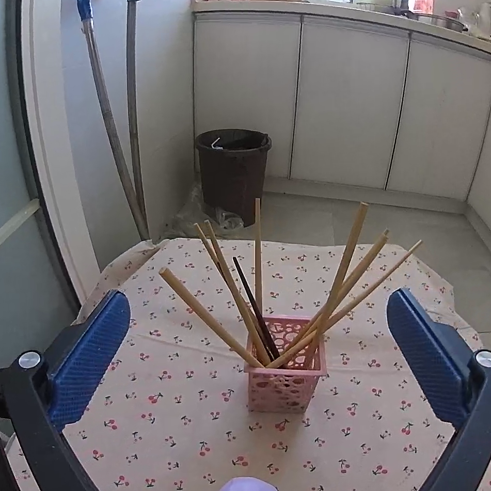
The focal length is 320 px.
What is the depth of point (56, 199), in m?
0.369
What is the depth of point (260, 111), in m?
1.173
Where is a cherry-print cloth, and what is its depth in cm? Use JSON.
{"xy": [167, 428], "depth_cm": 28.2}
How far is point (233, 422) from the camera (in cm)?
29.9
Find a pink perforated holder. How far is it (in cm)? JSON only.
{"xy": [275, 391], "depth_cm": 28.6}
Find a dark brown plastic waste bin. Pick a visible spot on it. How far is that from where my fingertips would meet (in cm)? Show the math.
Where the fingertips would meet: pixel (259, 288), depth: about 13.1 cm
Dark brown plastic waste bin: pixel (233, 155), depth: about 96.6 cm
Forward = object depth - fingertip depth = 96.6 - 13.1 = 83.5 cm
Right of the fingertips: about -8.2 cm
Down from the fingertips: about -18.6 cm
Distance = sqrt(forward^2 + right^2 + down^2) = sqrt(83.5^2 + (-8.2)^2 + (-18.6)^2) = 85.9 cm
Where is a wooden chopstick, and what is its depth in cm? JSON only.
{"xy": [167, 274], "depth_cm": 22.0}
